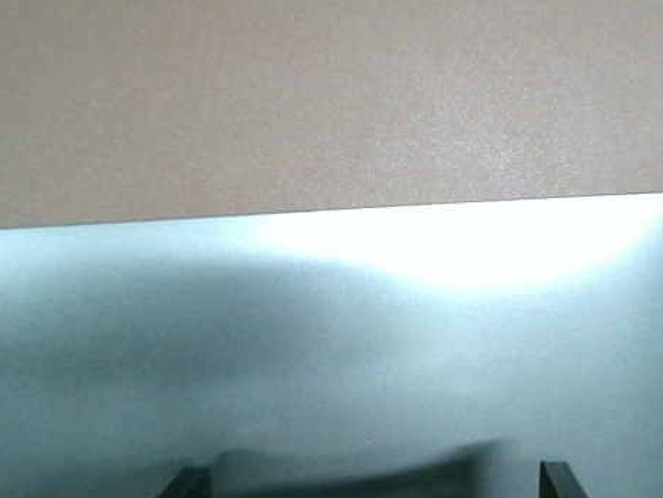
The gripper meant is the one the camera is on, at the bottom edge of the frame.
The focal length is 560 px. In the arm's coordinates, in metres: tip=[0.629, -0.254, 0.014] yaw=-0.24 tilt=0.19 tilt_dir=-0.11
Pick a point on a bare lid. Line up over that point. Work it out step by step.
Bare lid: pixel (382, 333)
Where the gripper would land: (373, 459)
Gap right in the picture ≈ 0.005 m
Gap up in the picture ≈ 0.040 m
Picture right, in the arm's axes = (cos(yaw), sin(yaw)) = (cos(-0.24), sin(-0.24)) = (0.971, -0.238)
Picture up, in the arm's axes = (-sin(yaw), cos(yaw)) = (0.238, 0.971)
Move = gap right * picture right + gap up * picture up = 0.005 * (0.971, -0.238) + 0.040 * (0.238, 0.971) = (0.014, 0.038) m
New position = tip + move = (0.629, -0.254) + (0.014, 0.038) = (0.643, -0.216) m
Distance to move = sqrt(0.014^2 + 0.038^2) = 0.040 m
Lined up before moving (within 0.02 m)? 0.040 >= 0.02, so no
